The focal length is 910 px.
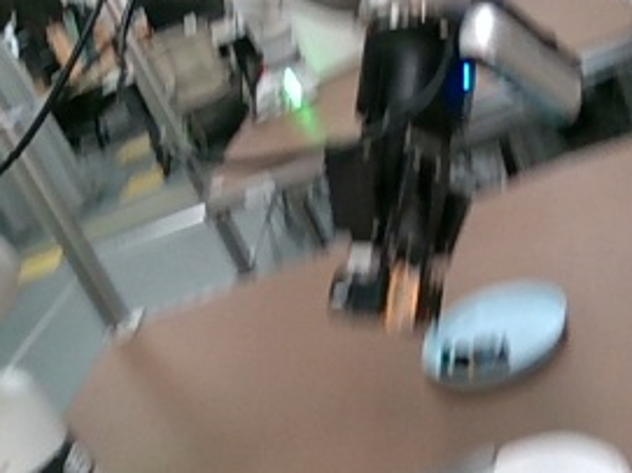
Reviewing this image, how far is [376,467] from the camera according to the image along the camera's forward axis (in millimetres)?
996

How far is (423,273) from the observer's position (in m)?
0.62

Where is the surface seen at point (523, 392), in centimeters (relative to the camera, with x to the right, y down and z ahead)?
(23.3, 17.5, 100.2)

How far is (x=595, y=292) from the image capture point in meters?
1.13

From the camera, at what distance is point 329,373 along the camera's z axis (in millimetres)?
1235

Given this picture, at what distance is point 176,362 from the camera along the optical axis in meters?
1.49

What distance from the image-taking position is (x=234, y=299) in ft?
5.34

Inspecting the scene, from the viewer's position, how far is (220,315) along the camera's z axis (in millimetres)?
1585

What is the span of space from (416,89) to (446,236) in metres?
0.11

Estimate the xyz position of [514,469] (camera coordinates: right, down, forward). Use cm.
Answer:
(14.6, 17.1, 65.6)

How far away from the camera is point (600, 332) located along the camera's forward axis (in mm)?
1044

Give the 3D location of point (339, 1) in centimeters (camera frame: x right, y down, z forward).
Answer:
(1.7, -17.1, 65.5)

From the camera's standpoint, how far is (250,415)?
1219mm
